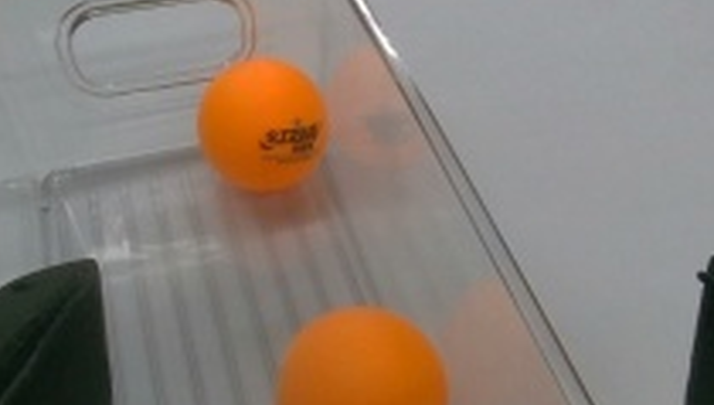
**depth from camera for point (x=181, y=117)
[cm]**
24.5 centimetres.

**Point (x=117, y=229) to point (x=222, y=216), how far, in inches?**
Looks like 1.3 inches.

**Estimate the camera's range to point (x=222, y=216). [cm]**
The camera is 23.4 centimetres from point (x=222, y=216).

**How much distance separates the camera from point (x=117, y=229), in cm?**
That's 22.7 centimetres.

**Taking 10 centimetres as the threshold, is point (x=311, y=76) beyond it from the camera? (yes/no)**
yes

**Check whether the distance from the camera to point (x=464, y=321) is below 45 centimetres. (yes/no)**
yes

